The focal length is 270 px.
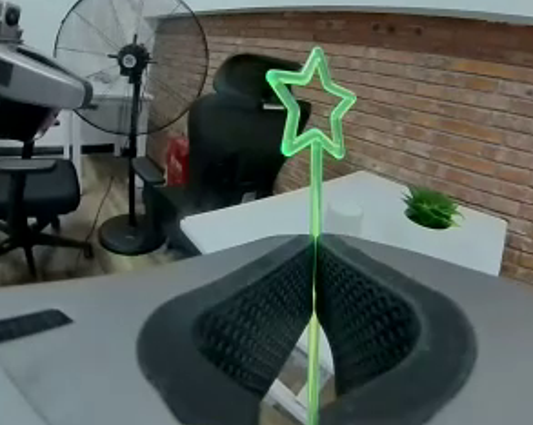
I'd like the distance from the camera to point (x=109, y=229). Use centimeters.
167.9 centimetres

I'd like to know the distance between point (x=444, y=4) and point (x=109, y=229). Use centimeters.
202.3 centimetres

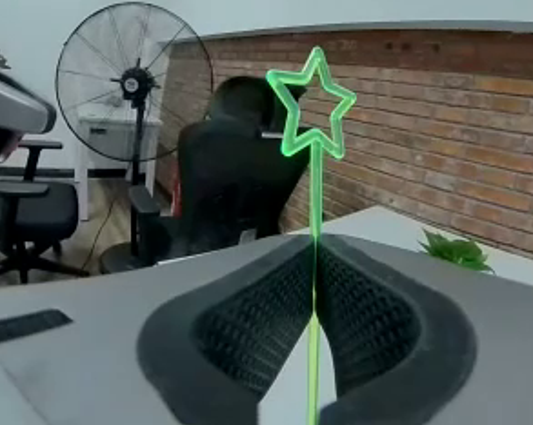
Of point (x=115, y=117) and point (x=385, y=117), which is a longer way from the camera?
point (x=115, y=117)

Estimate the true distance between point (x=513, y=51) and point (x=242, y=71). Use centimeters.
141.7 centimetres

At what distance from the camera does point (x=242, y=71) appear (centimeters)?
152.8 centimetres

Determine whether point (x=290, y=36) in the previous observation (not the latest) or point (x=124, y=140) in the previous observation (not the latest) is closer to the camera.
point (x=290, y=36) in the previous observation (not the latest)

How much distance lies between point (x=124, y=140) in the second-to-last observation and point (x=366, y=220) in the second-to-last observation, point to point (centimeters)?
275.3 centimetres

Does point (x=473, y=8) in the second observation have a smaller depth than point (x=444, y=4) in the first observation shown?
yep

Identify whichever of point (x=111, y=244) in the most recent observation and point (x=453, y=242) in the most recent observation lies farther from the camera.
point (x=111, y=244) in the most recent observation

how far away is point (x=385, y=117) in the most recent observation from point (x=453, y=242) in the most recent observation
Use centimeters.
62.6 centimetres

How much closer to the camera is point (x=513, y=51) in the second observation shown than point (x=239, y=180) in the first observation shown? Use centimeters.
54.8 centimetres

